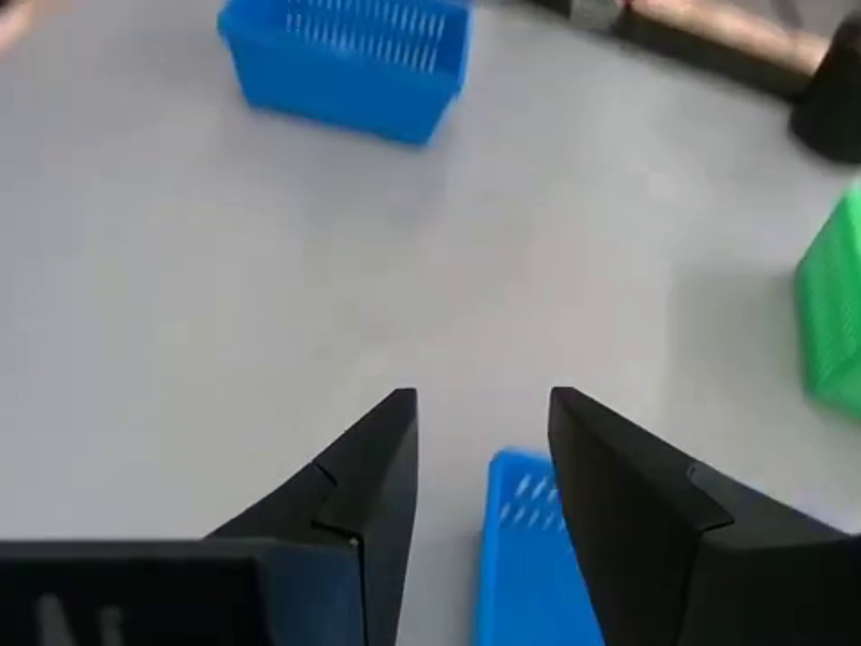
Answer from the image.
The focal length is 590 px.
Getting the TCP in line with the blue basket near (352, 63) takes 0.07 metres left and 0.08 metres up.
